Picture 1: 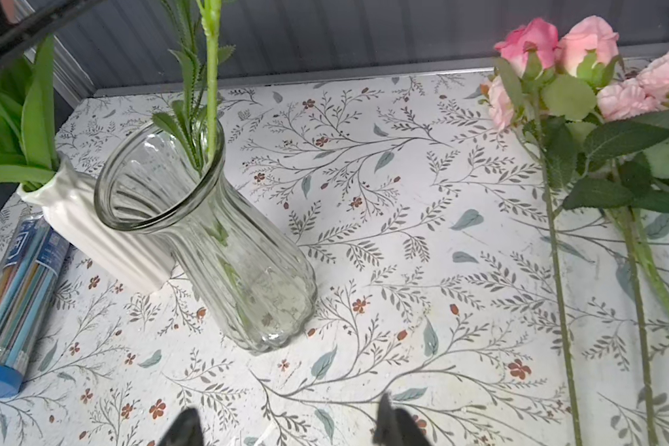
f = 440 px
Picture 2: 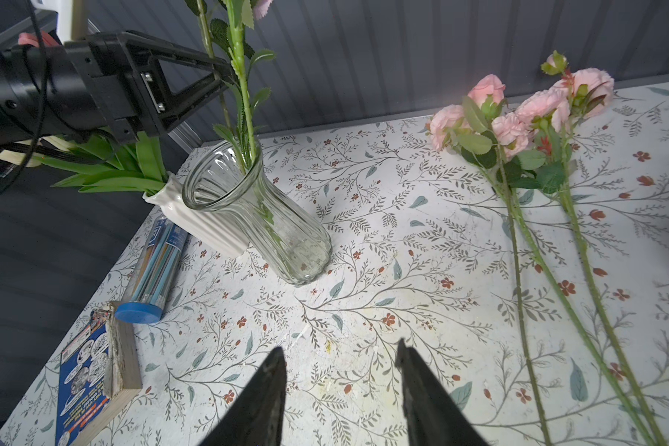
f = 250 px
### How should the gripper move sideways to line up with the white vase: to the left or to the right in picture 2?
left

